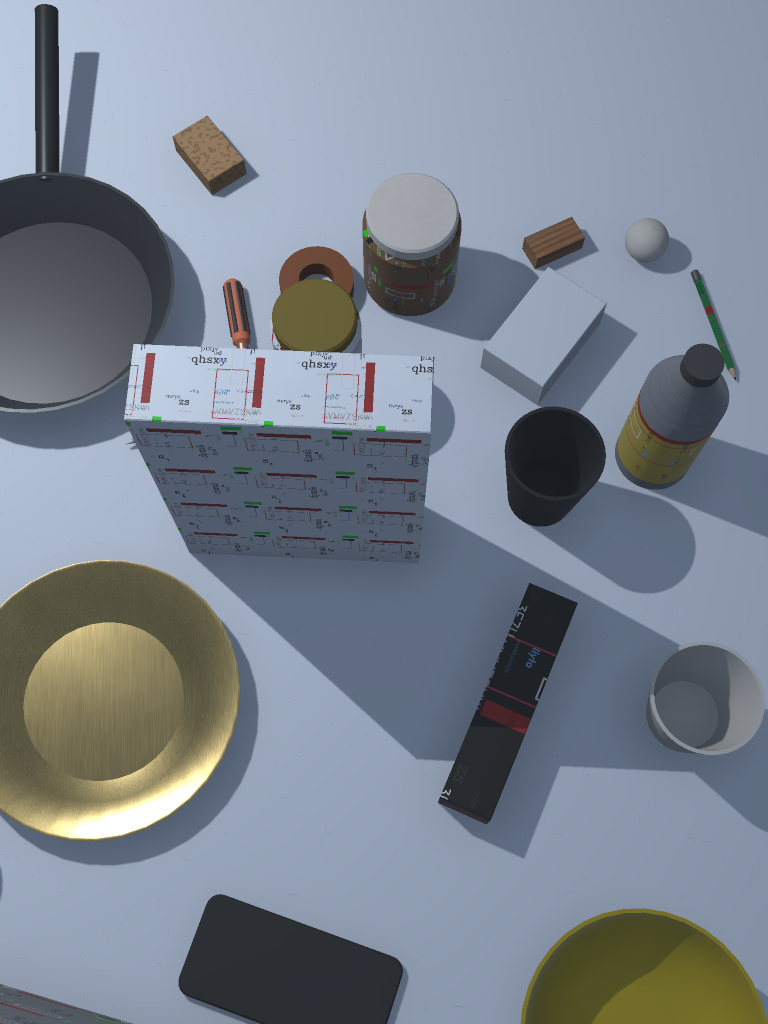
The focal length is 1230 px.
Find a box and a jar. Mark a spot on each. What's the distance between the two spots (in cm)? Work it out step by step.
Box: pixel (542, 335), depth ≈ 107.7 cm
Jar: pixel (411, 244), depth ≈ 102.5 cm
Difference in the image plane ≈ 13.4 cm
Depth difference = 107.7 - 102.5 = 5.2 cm
Straight-line distance = sqrt(difference in the image plane^2 + depth difference^2) = sqrt(13.4^2 + 5.2^2) = 14.4 cm
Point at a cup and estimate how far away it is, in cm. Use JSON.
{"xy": [551, 463], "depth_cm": 106.5}
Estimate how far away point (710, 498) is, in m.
1.07
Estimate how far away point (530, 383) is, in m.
1.07
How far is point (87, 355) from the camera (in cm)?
111.0
